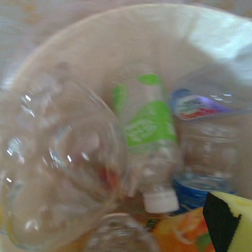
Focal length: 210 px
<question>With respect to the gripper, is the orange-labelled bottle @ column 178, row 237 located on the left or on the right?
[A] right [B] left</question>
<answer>A</answer>
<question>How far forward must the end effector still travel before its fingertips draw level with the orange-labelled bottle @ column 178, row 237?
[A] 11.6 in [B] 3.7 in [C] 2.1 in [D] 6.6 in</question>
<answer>C</answer>
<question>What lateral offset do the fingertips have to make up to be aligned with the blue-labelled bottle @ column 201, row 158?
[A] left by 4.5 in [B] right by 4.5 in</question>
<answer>B</answer>
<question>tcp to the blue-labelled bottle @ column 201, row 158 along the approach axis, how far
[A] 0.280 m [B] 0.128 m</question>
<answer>B</answer>
